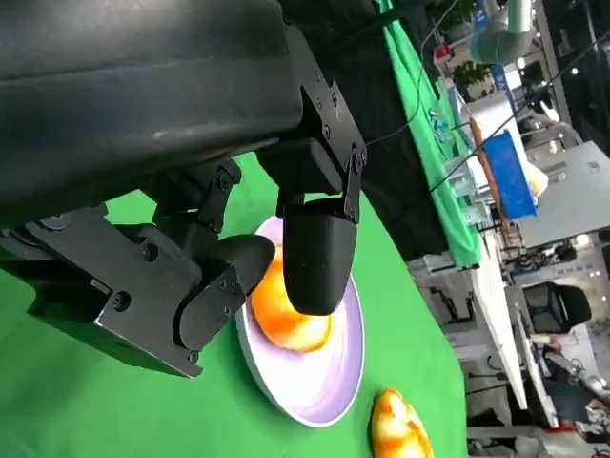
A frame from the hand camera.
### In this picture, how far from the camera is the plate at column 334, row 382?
Roughly 14.9 inches.

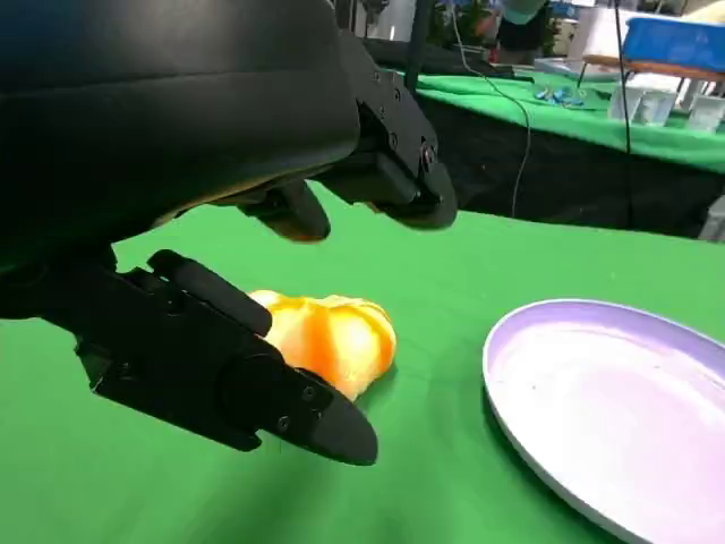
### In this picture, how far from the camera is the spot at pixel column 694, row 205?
Roughly 32.6 inches.

